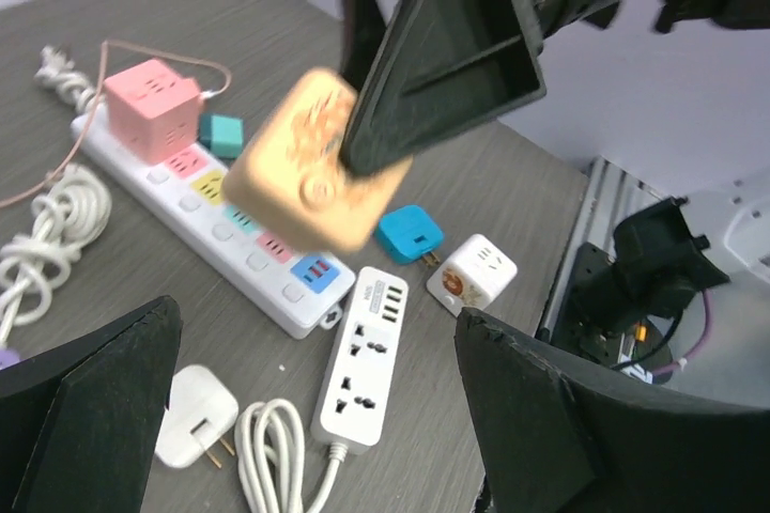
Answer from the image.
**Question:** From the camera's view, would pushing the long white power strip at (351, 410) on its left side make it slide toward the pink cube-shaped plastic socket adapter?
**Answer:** no

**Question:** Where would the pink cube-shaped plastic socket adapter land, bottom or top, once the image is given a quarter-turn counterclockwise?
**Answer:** bottom

